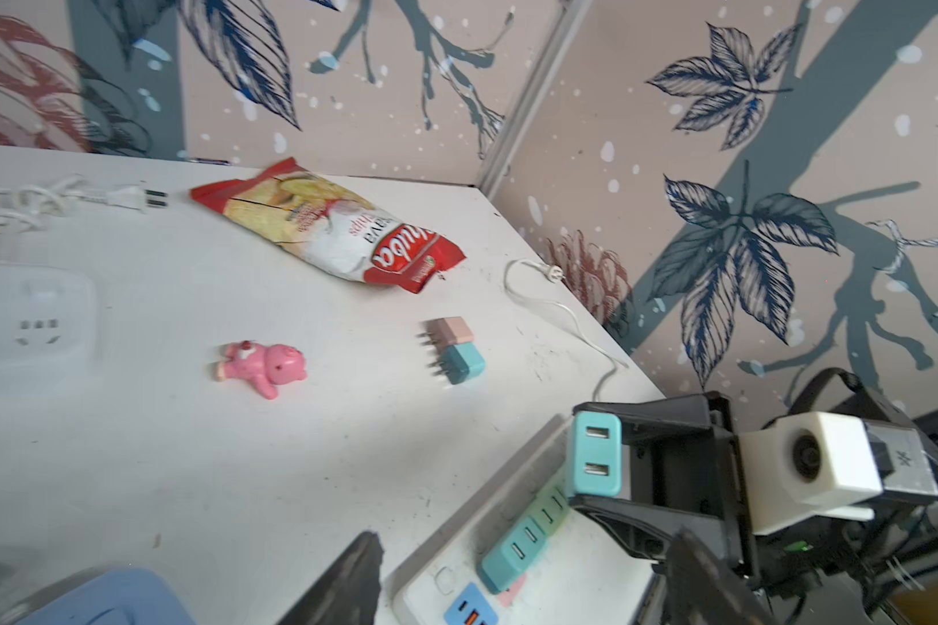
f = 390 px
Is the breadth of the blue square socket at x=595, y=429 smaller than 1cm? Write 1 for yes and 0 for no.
0
